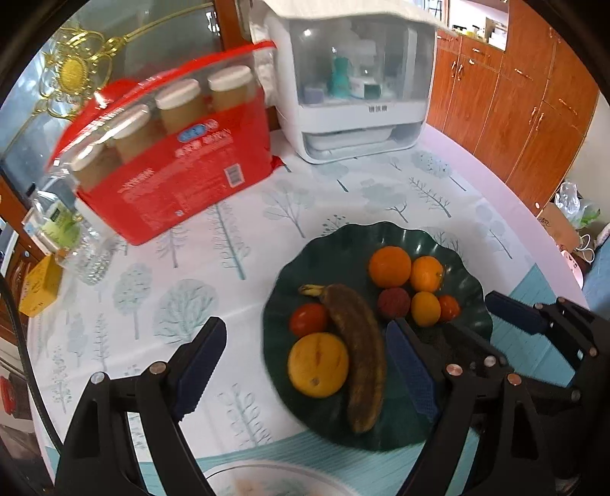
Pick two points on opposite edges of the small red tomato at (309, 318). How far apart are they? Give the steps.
Physical size ≈ 3.7 cm
Endpoints: (289, 324), (327, 314)
Size in the image = sqrt((327 - 289)^2 + (324 - 314)^2) = 39 px
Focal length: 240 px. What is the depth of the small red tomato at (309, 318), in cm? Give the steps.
Distance from the camera = focal length * physical size / size in the image = 240 * 3.7 / 39 = 22.8 cm
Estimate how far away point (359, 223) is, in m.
0.30
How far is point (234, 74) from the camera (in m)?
0.21
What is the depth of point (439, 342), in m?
0.17
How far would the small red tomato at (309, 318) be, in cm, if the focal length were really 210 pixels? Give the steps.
Distance from the camera = focal length * physical size / size in the image = 210 * 3.7 / 39 = 19.9 cm
